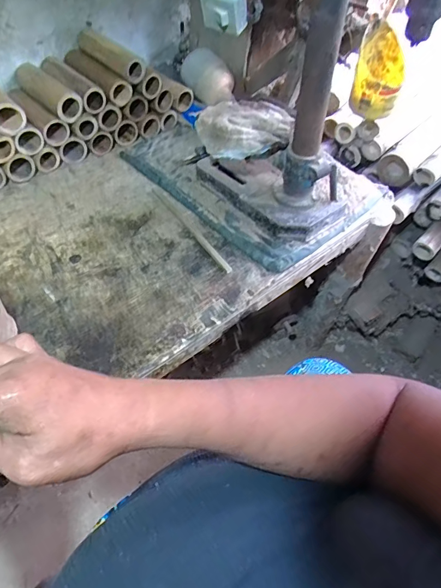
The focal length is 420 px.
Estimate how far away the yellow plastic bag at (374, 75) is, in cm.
77.9
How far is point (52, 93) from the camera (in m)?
0.801
